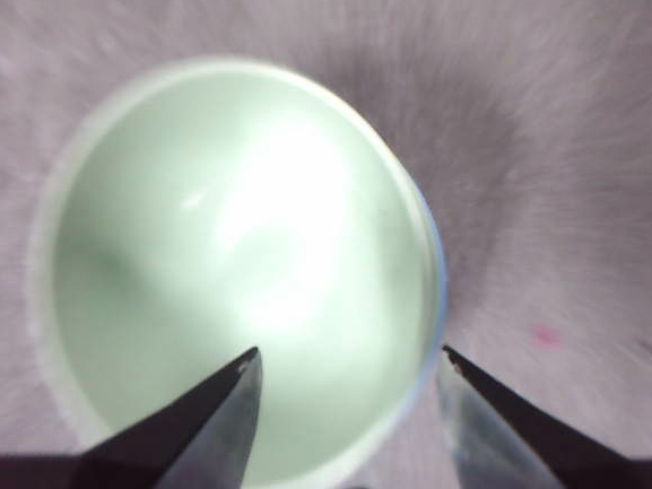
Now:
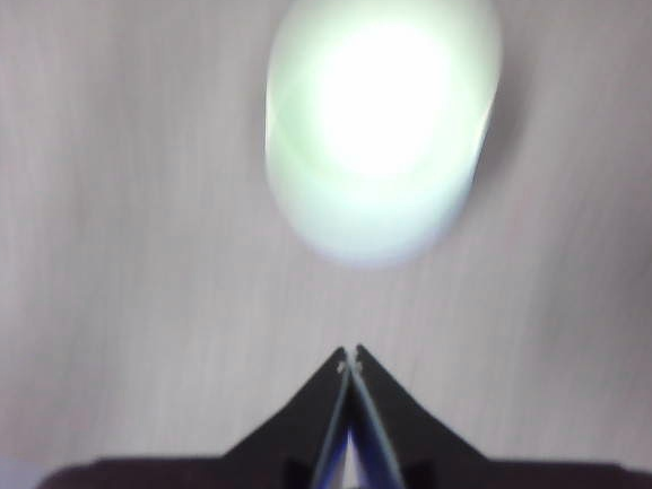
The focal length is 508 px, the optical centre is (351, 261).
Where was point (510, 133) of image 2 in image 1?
[501, 160]
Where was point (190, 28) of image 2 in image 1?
out of view
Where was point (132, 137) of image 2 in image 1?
out of view
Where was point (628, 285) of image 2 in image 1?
out of view
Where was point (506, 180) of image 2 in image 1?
[511, 250]
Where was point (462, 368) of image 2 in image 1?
out of view
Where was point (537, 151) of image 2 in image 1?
[556, 185]
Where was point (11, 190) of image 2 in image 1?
out of view
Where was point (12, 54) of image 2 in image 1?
out of view
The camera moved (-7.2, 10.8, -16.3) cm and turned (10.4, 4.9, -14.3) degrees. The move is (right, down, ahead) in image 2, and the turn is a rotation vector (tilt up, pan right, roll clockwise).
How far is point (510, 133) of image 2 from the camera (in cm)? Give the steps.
Same point in image 1: (501, 160)
Lens distortion: small
With the camera's turn undone = (501, 160) rotated by (-10.4, -4.9, 14.3) degrees = (462, 287)
Disparity in y = 287 - 133 = 154 px
Pixels from centre = 287 - 261 = 26 px
Depth = (focal length · move down - pixels from centre · move ahead) / disparity = (508 · 10.8 - 26 · (-16.3)) / 154 = (5486.4 - (-423.8)) / 154 = 5910.2 / 154 = 38.4 cm
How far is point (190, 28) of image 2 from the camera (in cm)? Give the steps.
Same point in image 1: out of view, so can't triangulate
Depth ≈ 46.7 cm
